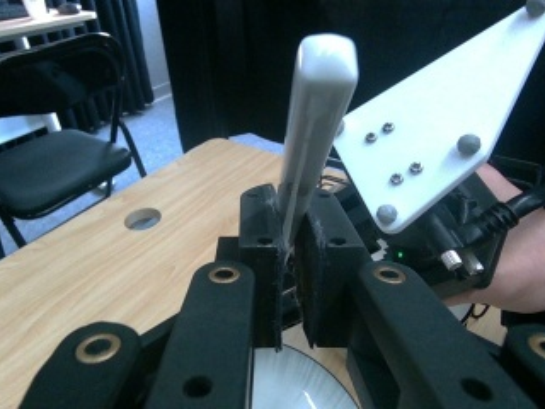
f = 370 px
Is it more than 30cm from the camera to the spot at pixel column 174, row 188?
Yes.
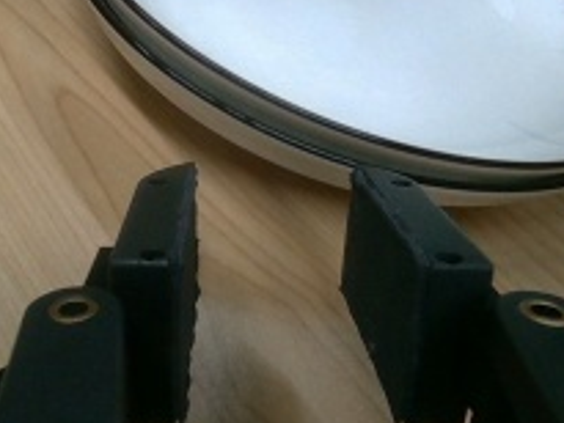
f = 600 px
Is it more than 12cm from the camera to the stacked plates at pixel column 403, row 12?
Yes.
